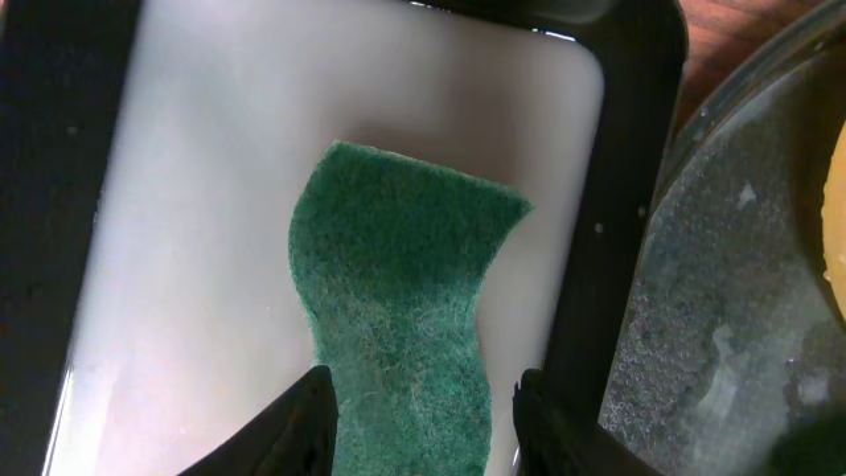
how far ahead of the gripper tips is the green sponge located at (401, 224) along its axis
about 47 millimetres
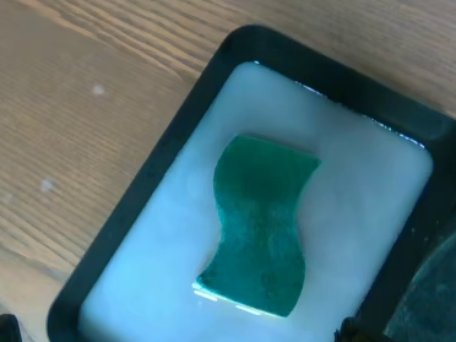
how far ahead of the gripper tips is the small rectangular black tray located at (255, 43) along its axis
about 247 millimetres
